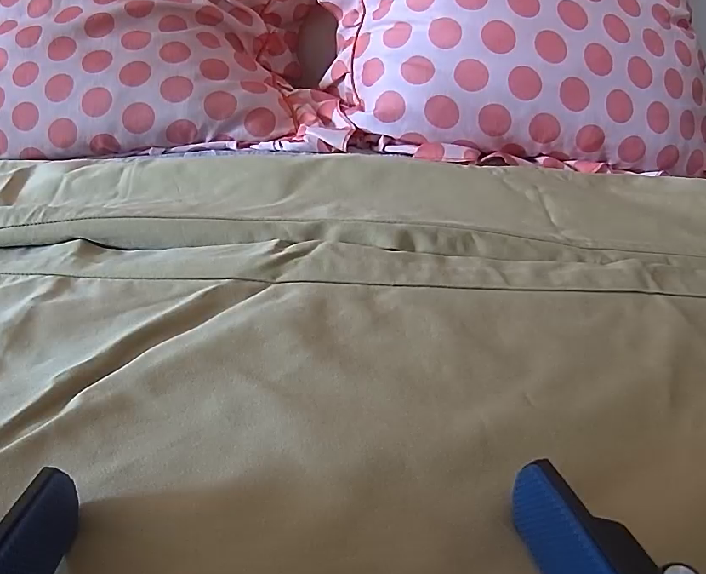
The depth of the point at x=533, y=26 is 37 centimetres.
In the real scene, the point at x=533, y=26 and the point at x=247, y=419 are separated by 38 centimetres, point to point.
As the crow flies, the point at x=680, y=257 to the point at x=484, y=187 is 13 centimetres.
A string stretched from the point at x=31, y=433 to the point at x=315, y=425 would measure 8 centimetres.
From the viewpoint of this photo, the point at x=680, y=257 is 25 centimetres away.
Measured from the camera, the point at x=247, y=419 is 13 centimetres away.
